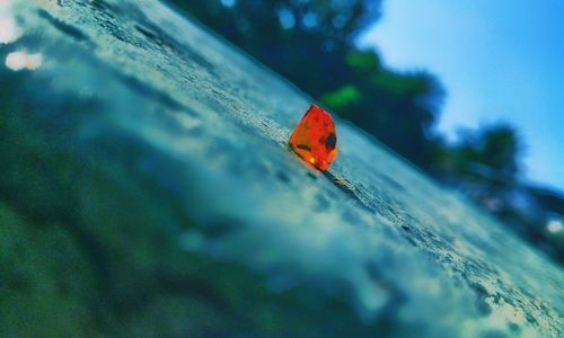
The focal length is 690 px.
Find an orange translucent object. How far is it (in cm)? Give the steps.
Pixel: (315, 138)
Opposite edges: (311, 105), (319, 169)
Size in the image = sqrt((319 - 311)**2 + (169 - 105)**2) = 64 px
Actual size ~ 1.1 cm
Depth = focal length * actual size / size in the image = 690 * 1.1 / 64 = 11.9 cm
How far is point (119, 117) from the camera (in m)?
0.076
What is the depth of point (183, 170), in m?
0.075
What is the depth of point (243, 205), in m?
0.076
